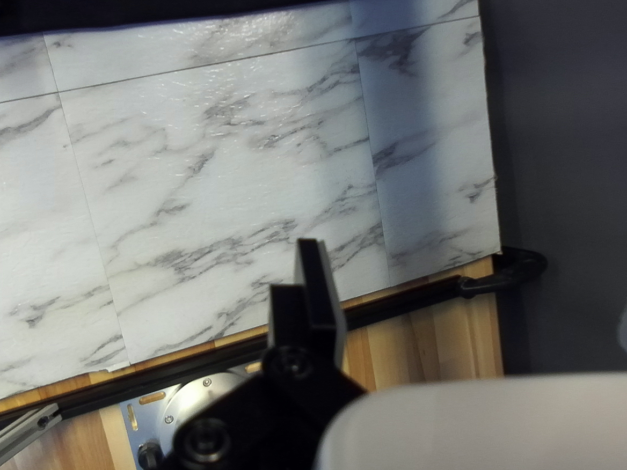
Seen from the camera, the spot at pixel (77,403) lies at a depth of 53.3 cm.
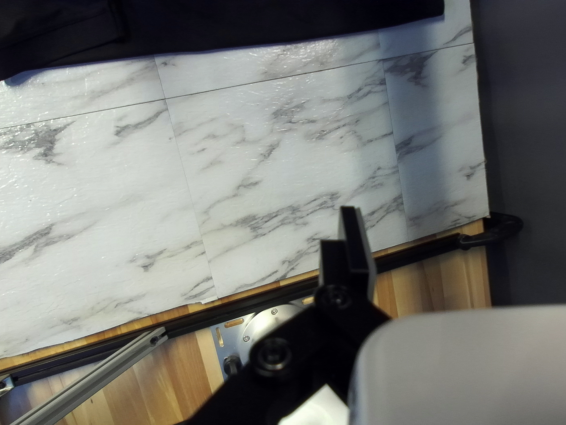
Seen from the camera, the spot at pixel (188,273) lies at a depth of 56.8 cm.
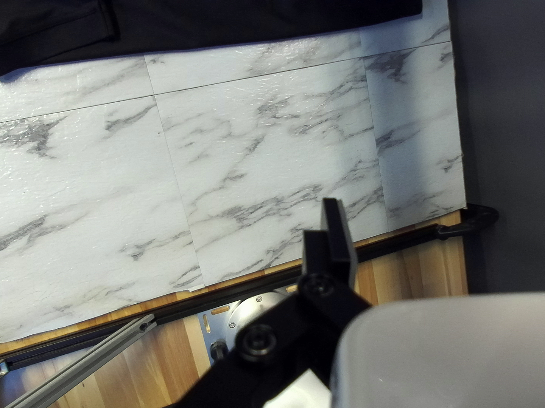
Seen from the camera, the spot at pixel (488,300) lies at a depth of 7.8 cm.
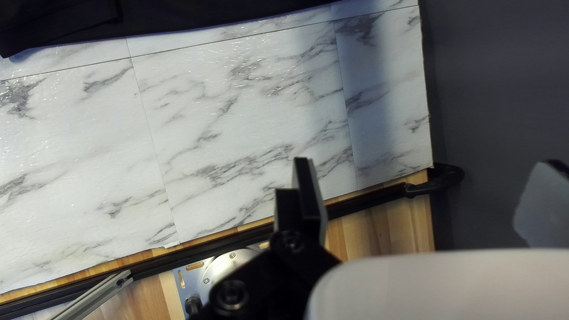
Seen from the camera, the spot at pixel (389,25) lies at a depth of 63.5 cm.
